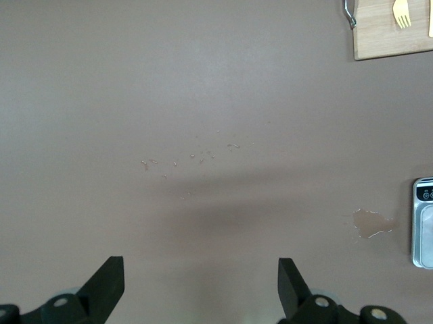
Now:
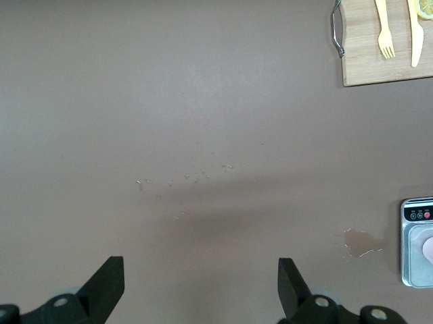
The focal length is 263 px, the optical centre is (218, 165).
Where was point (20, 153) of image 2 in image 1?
[26, 134]
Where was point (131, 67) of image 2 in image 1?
[134, 44]
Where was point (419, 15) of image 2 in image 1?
out of view
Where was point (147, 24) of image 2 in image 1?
out of view
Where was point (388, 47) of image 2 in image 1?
[403, 16]
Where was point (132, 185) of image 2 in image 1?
[138, 166]
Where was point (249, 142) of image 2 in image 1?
[256, 120]
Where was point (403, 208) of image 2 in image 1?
[416, 188]
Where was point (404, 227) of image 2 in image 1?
[416, 207]
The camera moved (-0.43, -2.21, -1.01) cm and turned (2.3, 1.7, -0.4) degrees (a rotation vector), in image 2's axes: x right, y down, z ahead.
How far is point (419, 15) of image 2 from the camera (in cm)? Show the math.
Match in image 1: out of view, so can't triangulate
Depth by eye ≈ 51.3 cm
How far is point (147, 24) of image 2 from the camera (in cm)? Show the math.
Match in image 1: out of view, so can't triangulate
Depth by eye ≈ 53.2 cm
